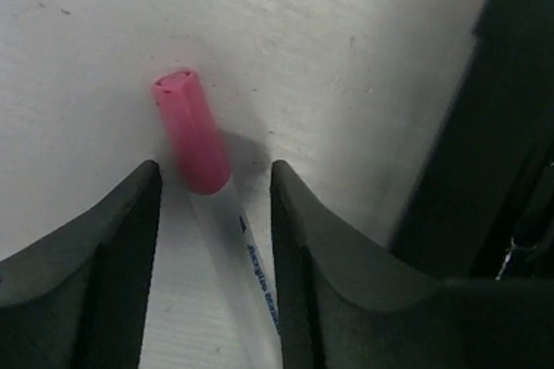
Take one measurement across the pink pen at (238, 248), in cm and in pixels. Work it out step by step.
True span ≈ 1.3 cm
Edge pixels: (212, 258), (255, 243)
Span in the image = √((255 − 212)² + (258 − 243)²) = 46 px
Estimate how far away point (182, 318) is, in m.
0.166
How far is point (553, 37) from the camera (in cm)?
12.1
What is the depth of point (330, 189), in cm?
16.2
